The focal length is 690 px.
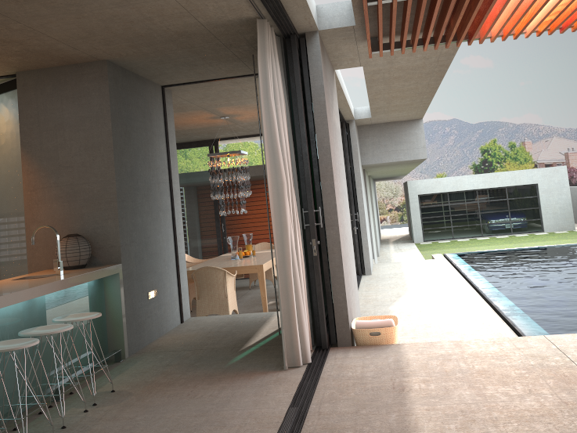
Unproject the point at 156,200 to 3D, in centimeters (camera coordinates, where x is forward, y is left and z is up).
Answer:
(802, 154, 19)

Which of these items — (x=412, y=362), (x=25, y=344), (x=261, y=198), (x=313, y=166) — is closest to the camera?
(x=25, y=344)

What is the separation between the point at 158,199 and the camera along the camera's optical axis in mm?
8105

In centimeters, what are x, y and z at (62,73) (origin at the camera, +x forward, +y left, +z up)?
(687, 231, 146)

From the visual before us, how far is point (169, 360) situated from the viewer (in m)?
6.54

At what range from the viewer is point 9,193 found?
742 centimetres

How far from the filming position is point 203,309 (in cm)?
981

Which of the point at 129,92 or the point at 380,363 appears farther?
the point at 129,92

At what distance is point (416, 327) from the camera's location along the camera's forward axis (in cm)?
875

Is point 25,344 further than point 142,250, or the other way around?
point 142,250

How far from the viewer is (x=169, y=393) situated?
5379mm

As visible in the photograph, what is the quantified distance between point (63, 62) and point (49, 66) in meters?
0.21

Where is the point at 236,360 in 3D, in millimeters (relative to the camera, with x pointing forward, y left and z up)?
(6299, 462, -1263)

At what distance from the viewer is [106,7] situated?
5.08 metres

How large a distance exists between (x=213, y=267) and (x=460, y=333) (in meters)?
3.41

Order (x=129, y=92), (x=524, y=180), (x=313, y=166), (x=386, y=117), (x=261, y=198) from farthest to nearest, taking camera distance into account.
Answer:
(x=524, y=180), (x=261, y=198), (x=386, y=117), (x=129, y=92), (x=313, y=166)

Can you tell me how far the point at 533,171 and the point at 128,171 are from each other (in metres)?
26.7

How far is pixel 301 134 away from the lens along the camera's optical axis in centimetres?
638

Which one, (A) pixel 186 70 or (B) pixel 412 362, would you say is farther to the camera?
(A) pixel 186 70

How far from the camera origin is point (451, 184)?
31.2 metres

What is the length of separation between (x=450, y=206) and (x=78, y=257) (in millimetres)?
26509

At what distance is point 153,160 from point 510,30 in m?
4.14

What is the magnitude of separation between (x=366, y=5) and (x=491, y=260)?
11.4 m
